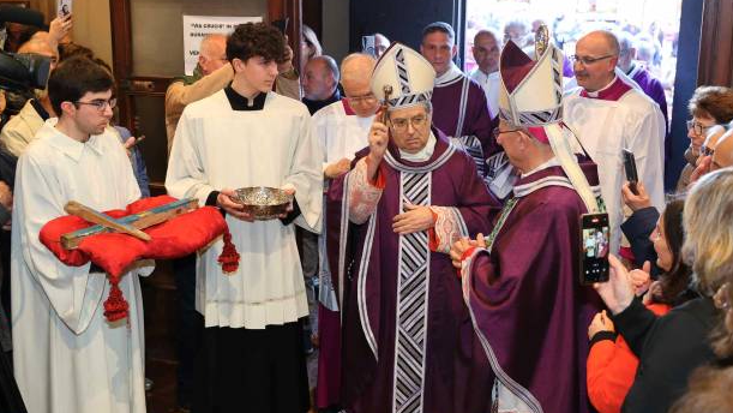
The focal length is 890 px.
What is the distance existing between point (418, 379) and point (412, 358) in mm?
92

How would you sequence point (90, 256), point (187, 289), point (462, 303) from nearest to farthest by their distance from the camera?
point (90, 256), point (462, 303), point (187, 289)

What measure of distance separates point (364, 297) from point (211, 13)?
2.06 metres

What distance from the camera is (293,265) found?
384 centimetres

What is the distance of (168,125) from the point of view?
466 cm

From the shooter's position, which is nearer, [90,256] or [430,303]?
[90,256]

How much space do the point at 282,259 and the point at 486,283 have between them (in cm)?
104

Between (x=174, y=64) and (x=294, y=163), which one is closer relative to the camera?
(x=294, y=163)

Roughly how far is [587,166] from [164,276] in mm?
2664

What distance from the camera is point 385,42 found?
5.76m

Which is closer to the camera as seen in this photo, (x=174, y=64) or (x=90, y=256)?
(x=90, y=256)

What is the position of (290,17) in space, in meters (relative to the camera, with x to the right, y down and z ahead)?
(-0.40, -1.00, 4.77)

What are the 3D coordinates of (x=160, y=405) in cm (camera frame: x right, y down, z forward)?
(-104, 100, 449)

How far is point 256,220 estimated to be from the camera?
3.65 m

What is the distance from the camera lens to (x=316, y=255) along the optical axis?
5059mm

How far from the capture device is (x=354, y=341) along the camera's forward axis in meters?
3.84

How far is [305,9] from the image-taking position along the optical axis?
7.22 metres

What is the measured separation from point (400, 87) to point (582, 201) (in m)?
0.88

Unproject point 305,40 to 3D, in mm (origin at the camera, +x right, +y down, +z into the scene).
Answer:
(-402, -1090, 5881)

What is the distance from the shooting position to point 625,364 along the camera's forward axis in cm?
232

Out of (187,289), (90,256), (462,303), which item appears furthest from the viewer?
(187,289)

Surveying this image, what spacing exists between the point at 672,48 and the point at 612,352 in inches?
239

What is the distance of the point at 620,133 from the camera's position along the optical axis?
14.7 feet
